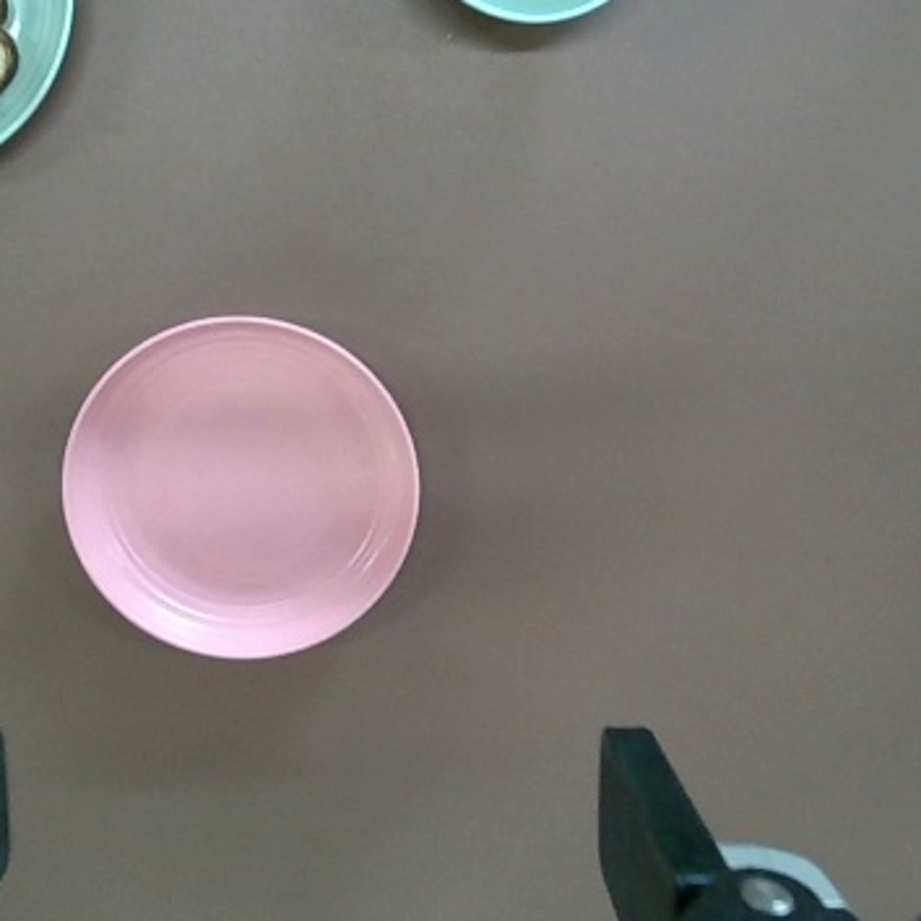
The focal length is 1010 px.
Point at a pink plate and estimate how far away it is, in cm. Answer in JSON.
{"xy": [238, 469], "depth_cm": 58.4}
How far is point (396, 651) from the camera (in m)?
0.610
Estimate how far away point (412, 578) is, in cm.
60.2
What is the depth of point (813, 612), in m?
0.613
